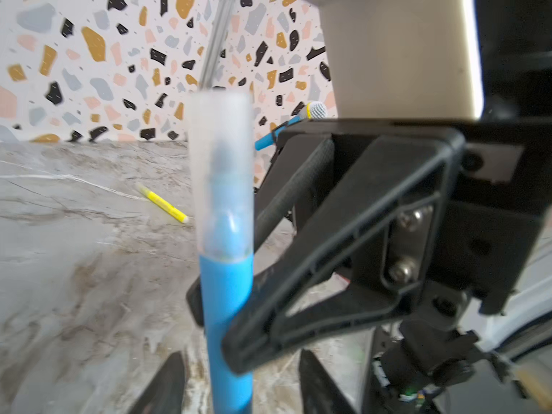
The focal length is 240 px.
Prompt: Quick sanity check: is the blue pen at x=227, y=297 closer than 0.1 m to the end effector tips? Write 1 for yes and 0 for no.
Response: 1

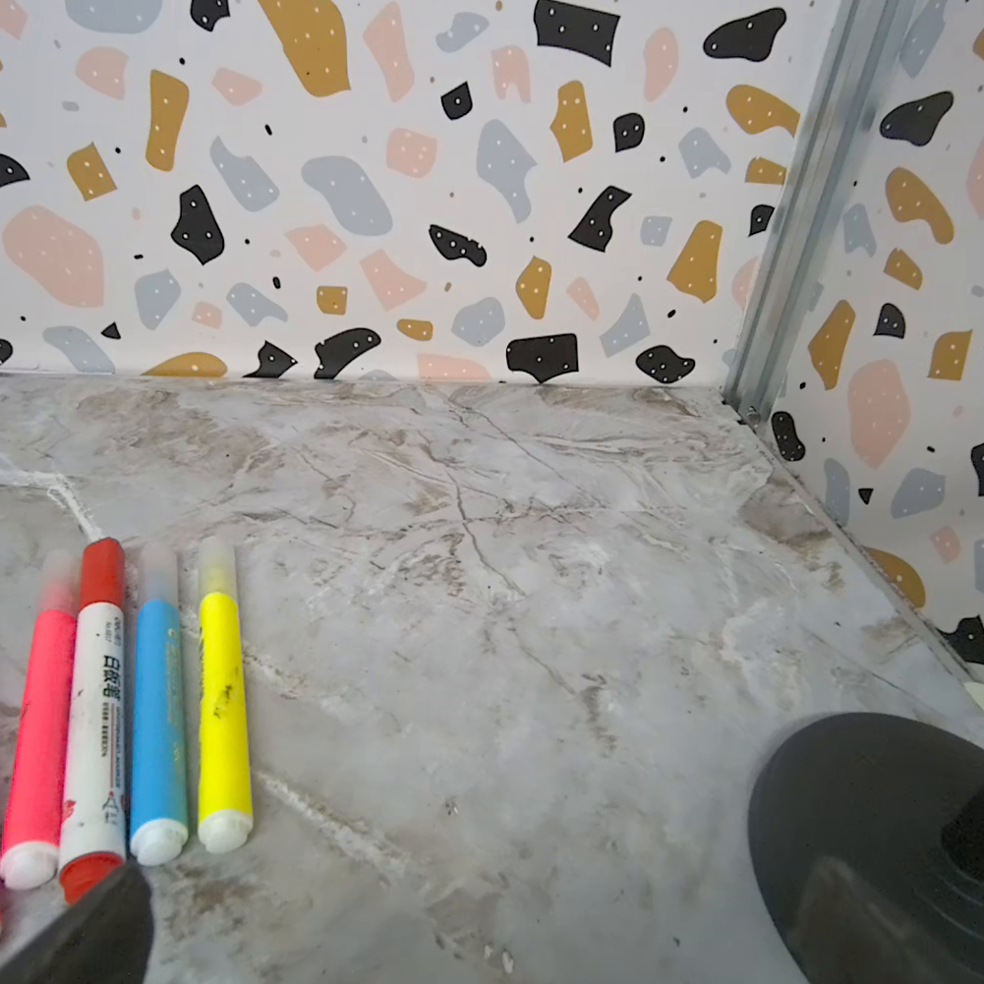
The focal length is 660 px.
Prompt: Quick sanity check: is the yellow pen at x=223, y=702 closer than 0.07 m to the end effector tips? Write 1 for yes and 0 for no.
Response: 0

